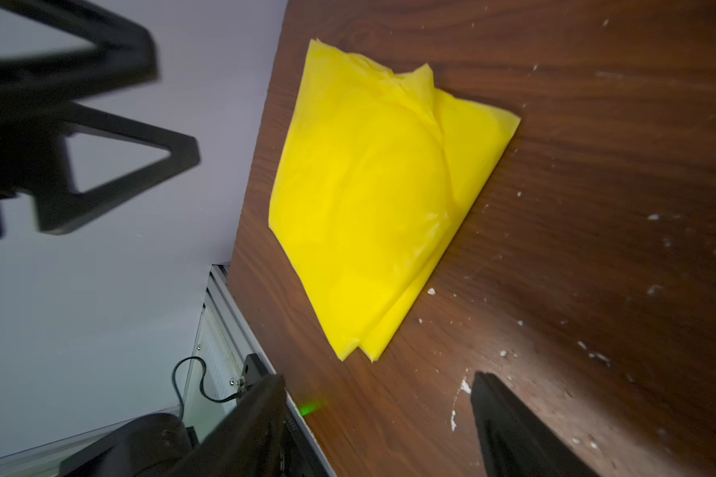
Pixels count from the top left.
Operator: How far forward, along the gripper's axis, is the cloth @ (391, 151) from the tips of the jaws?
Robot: ~13.1 cm
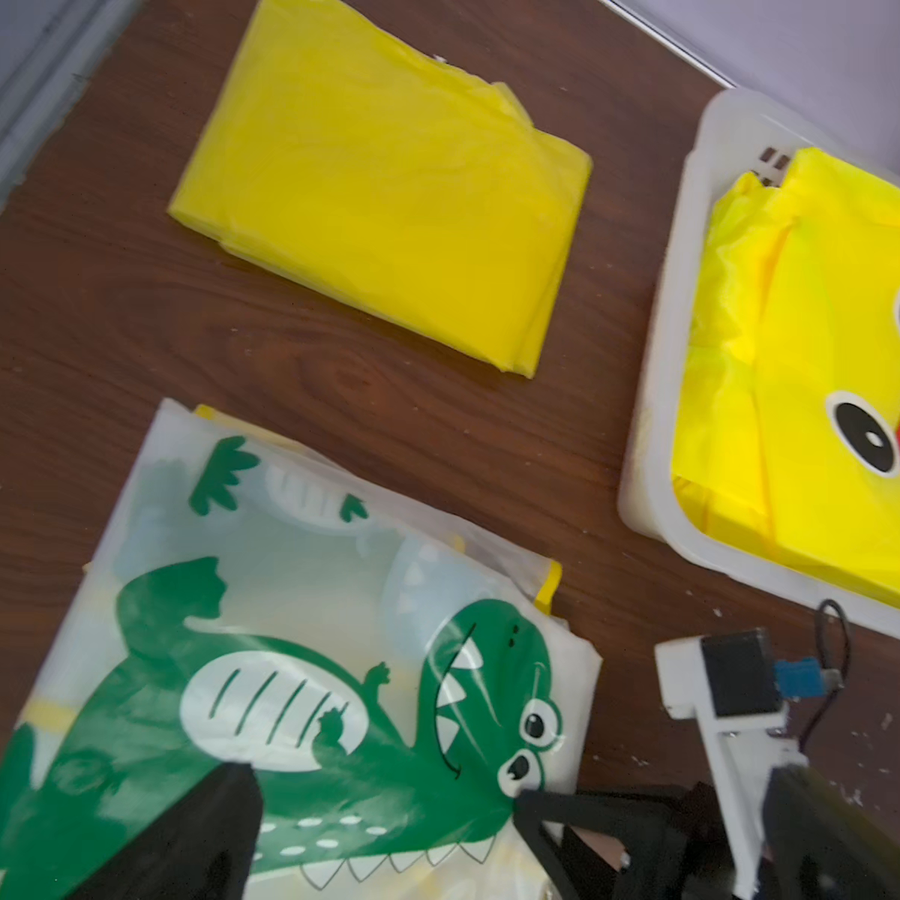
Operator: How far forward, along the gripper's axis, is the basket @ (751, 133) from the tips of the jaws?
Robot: ~29.8 cm
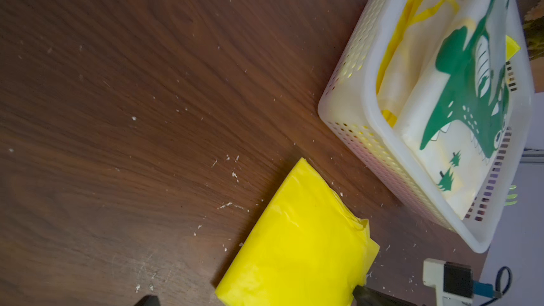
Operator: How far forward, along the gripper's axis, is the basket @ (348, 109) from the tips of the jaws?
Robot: ~14.4 cm
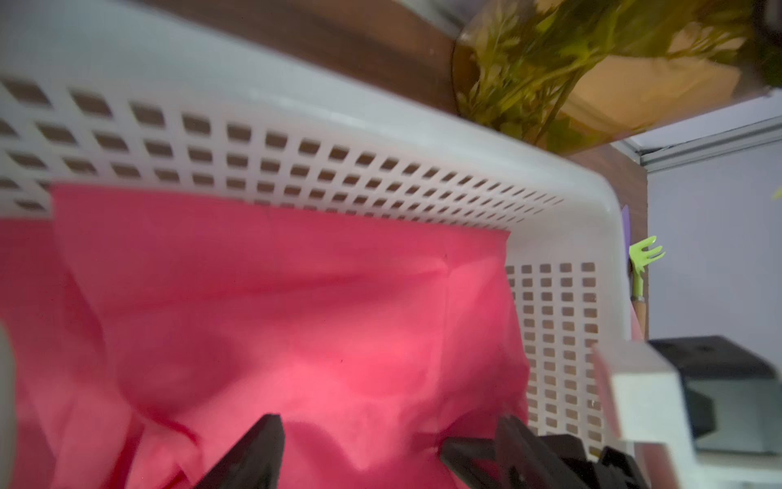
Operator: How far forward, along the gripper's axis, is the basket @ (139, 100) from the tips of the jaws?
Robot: ~2.0 cm
